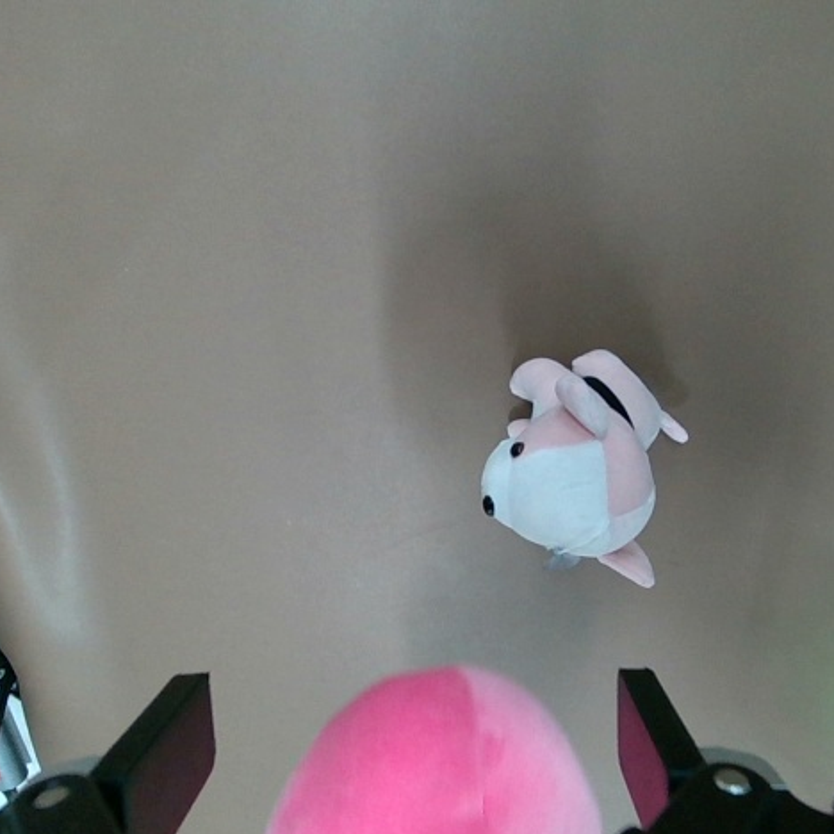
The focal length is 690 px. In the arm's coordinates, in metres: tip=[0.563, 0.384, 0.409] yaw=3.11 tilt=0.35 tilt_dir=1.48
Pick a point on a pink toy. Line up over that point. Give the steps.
Pink toy: at (446, 761)
Where the gripper would land: (450, 269)
Offset right in the image: about 0.006 m
Offset up in the image: about -0.059 m
Image right, in the arm's axes = (cos(yaw), sin(yaw)) = (cos(3.11), sin(3.11)) = (-1.000, 0.032)
Image up, in the arm's axes = (-sin(yaw), cos(yaw)) = (-0.032, -1.000)
Move = offset right * image right + offset up * image up = 0.006 * (-1.000, 0.032) + (-0.059) * (-0.032, -1.000) = (-0.004, 0.059) m
Goal = tip + move = (0.563, 0.384) + (-0.004, 0.059) = (0.559, 0.443) m
Distance to move = sqrt((-0.004)^2 + 0.059^2) = 0.059 m
Lined up before moving (within 0.02 m)? 0.059 >= 0.02, so no
